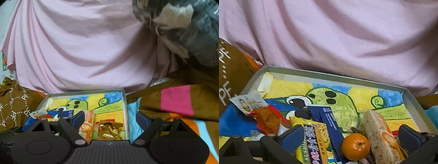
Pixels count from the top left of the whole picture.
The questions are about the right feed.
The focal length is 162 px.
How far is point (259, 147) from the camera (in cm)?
8.1
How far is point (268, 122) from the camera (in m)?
0.21
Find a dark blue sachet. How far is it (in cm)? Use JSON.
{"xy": [331, 124], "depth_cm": 26.1}
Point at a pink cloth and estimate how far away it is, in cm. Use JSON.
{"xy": [328, 3], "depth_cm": 34.8}
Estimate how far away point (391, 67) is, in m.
0.41
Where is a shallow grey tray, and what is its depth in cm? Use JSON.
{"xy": [328, 75], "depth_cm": 36.1}
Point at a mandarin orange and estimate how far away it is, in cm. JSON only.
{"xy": [355, 147], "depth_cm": 19.5}
